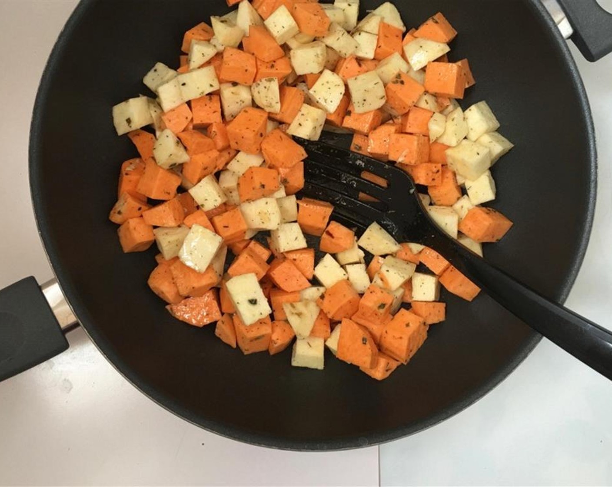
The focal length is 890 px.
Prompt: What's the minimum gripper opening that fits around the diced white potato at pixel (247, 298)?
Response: Approximately 0.7 inches.

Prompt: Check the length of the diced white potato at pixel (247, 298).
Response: Approximately 1.1 inches.

